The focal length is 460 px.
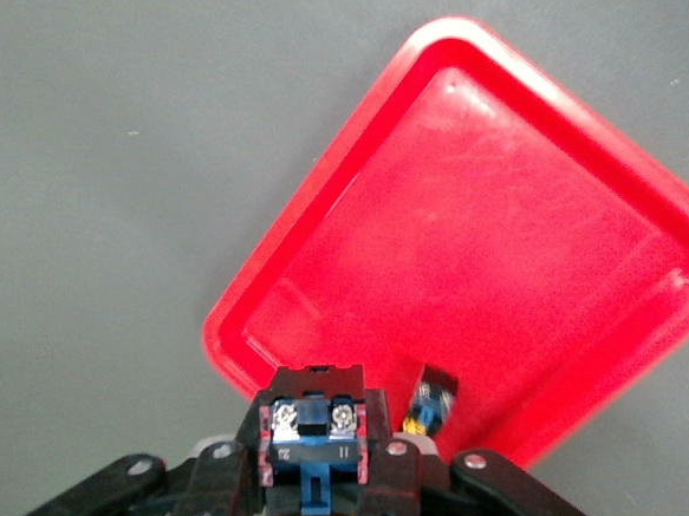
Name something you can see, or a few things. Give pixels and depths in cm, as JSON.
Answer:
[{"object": "blue-and-black held button", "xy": [309, 450], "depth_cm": 11.5}]

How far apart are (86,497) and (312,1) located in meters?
0.35

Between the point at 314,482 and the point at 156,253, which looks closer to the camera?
the point at 314,482

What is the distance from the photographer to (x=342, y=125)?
35.5 centimetres

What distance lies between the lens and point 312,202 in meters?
0.35

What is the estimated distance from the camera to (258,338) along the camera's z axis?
0.41m

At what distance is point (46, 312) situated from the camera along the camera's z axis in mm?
477

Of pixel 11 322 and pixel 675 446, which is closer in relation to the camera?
pixel 675 446

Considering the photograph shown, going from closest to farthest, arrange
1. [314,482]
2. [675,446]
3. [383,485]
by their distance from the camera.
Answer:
[383,485]
[314,482]
[675,446]

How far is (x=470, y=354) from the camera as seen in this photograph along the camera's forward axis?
36.0cm

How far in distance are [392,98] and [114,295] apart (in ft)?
1.07

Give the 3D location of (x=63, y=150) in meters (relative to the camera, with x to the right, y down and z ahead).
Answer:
(-0.265, -0.101, 0.432)

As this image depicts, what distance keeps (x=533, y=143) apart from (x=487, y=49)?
0.07 meters

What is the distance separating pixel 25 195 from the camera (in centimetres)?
45.5

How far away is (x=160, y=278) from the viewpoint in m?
0.43

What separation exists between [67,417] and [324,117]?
16.76 inches

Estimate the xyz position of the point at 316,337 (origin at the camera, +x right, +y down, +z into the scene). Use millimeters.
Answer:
(-24, 68, 395)

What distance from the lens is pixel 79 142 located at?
0.42 metres
